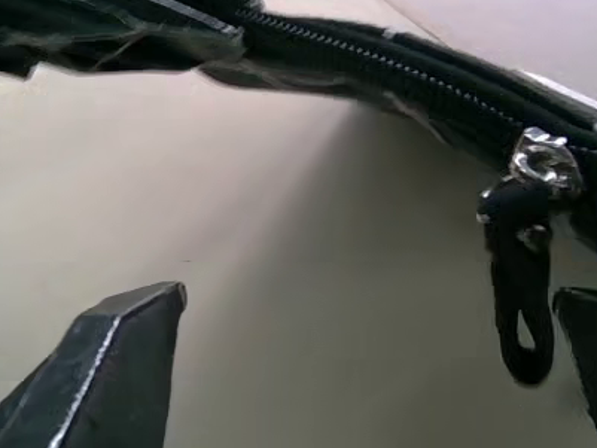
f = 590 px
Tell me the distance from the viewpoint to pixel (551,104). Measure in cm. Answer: 9 cm
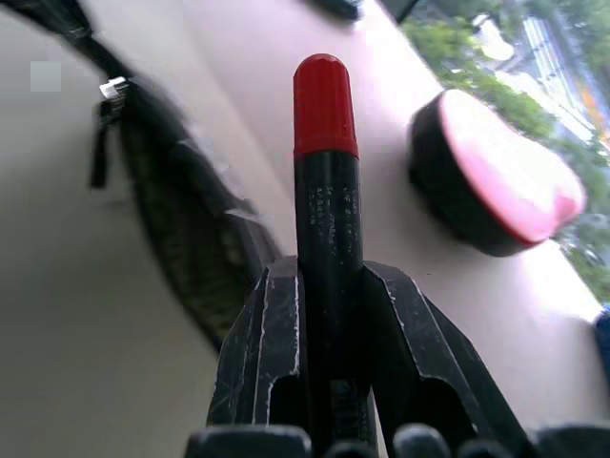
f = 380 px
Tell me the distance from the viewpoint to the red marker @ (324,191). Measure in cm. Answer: 9 cm
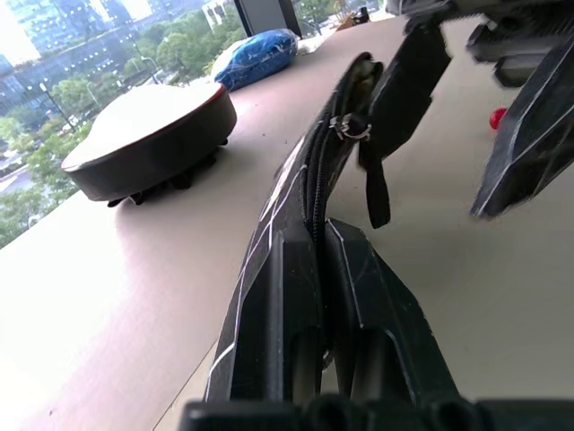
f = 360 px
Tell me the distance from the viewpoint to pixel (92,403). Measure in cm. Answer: 20 cm
